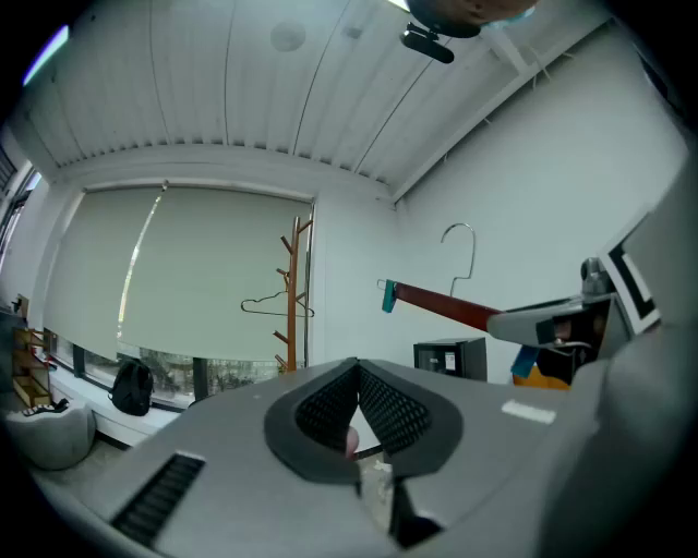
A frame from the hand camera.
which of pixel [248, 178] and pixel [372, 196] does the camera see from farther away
Pixel [372, 196].

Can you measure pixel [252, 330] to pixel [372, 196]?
1.98 meters.

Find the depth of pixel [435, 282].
1.49 meters.

